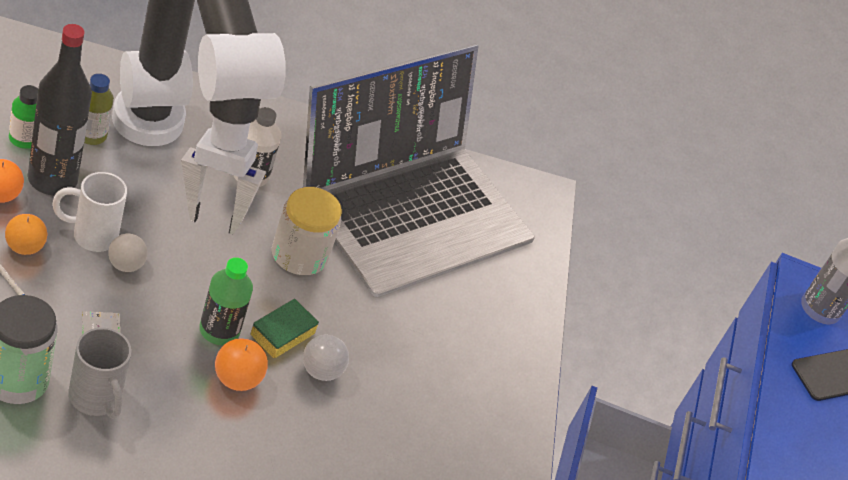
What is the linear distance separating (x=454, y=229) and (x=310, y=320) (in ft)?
1.12

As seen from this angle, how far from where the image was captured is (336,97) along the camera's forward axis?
251.0 centimetres

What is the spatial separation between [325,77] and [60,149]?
1.47 metres

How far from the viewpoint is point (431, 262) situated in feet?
8.39

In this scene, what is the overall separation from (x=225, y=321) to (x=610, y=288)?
1.45 meters

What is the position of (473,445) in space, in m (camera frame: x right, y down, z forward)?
(0.072, 0.299, 2.356)

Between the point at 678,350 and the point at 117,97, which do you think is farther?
the point at 678,350

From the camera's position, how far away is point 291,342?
2.37 meters

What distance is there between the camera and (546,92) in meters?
3.98

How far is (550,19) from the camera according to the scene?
13.705 feet

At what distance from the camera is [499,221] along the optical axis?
265.9 cm

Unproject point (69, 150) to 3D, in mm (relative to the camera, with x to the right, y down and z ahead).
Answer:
(-524, -132, 2397)

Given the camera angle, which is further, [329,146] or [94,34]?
[94,34]

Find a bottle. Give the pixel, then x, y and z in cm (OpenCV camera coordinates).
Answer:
(60, 119), at (-52.6, -17.4, 234.4)

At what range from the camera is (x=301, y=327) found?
237.9 centimetres

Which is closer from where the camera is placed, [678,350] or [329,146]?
[329,146]

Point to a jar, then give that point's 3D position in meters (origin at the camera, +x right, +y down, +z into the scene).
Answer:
(26,348), at (-0.517, 0.141, 2.110)

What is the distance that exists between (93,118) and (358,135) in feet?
1.36

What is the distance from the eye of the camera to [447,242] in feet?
8.52
